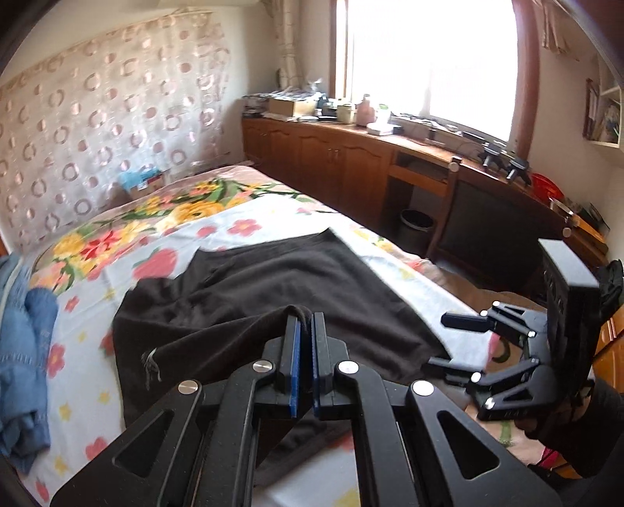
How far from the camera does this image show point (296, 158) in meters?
1.67

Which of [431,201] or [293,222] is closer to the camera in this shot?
[293,222]

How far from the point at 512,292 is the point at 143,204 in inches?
65.79

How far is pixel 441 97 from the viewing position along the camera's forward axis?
112.1 centimetres

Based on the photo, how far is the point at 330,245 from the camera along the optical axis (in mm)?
349

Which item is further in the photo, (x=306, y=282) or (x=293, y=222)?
(x=293, y=222)

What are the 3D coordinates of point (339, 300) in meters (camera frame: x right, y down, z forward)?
(0.037, 0.041, 0.273)

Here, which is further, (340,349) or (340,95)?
(340,95)

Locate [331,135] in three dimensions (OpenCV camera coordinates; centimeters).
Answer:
(15.6, -80.2, 134.7)

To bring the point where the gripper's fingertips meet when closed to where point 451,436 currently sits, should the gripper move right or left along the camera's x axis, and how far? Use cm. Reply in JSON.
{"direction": "right", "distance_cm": 4.1}

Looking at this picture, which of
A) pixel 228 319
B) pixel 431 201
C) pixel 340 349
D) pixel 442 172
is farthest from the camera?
pixel 431 201

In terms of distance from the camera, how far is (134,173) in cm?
142.3

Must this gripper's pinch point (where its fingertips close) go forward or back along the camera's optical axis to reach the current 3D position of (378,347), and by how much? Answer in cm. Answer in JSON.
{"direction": "forward", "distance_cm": 9.6}

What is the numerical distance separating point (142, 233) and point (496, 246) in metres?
1.34

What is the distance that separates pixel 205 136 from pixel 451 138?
1.86m

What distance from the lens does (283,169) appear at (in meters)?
1.83

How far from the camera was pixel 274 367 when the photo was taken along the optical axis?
75mm

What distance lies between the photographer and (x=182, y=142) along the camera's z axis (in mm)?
1611

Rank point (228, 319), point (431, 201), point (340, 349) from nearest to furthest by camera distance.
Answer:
point (340, 349) < point (228, 319) < point (431, 201)

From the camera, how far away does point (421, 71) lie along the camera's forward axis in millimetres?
1095

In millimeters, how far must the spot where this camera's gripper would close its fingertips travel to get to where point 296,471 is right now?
130

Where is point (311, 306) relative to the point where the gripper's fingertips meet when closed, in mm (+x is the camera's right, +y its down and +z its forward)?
(6, 11, 134)

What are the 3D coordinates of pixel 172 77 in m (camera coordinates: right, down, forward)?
(-1.029, -1.437, 1.224)

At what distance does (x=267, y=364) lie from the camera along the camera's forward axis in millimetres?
76

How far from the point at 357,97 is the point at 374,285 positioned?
1.88m

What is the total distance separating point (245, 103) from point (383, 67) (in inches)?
48.60

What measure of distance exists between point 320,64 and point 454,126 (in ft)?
3.77
